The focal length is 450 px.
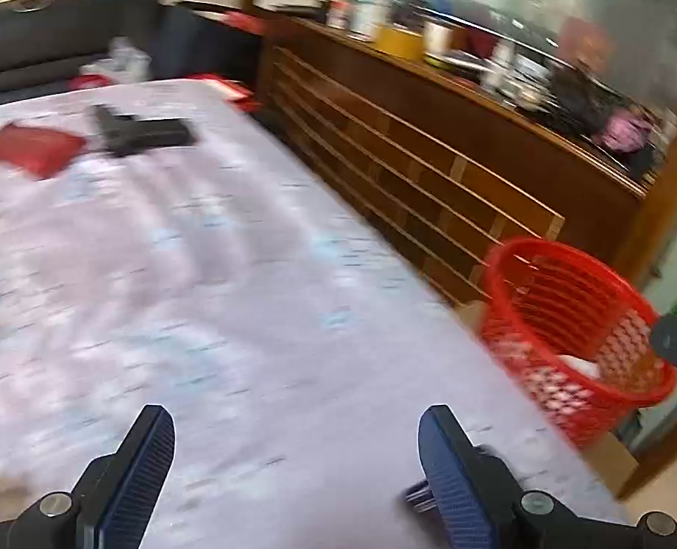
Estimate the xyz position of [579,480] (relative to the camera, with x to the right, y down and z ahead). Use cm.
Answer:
(16.7, 13.6, 25.3)

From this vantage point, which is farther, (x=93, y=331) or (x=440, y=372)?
(x=440, y=372)

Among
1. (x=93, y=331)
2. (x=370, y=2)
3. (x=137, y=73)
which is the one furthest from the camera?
(x=137, y=73)

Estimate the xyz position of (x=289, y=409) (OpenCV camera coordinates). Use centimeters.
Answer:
(-2.9, 8.1, 26.1)

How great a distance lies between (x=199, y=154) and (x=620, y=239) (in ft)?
1.952

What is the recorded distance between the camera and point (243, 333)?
0.300 metres

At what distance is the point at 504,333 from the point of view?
1.091 ft

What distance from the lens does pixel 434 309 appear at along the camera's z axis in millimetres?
359

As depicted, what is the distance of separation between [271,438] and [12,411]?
0.518 feet

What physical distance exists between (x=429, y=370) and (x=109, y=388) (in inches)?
8.33

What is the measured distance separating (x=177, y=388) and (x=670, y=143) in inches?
26.15

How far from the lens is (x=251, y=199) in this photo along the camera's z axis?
0.432 m

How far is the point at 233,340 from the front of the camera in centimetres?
29.3

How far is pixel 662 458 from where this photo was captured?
54.0 cm

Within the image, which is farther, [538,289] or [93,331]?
[538,289]

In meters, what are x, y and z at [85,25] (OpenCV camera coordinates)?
(-0.799, -0.833, 1.144)

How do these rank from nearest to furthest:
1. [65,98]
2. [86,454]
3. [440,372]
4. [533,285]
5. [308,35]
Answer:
[86,454] → [440,372] → [533,285] → [65,98] → [308,35]

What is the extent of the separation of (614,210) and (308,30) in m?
0.844

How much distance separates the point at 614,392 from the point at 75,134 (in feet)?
1.927

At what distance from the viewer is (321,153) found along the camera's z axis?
107.9 centimetres

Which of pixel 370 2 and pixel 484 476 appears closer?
pixel 484 476

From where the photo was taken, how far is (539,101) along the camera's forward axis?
23.69 inches

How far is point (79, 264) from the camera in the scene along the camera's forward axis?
1.033ft
